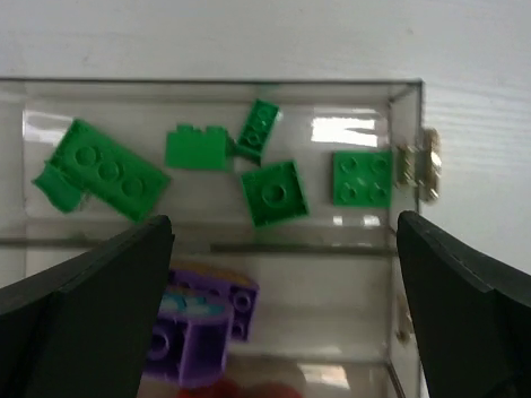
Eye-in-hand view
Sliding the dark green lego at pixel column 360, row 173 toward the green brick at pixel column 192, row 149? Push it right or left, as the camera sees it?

Left

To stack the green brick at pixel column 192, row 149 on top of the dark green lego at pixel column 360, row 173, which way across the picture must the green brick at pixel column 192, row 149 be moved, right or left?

Right

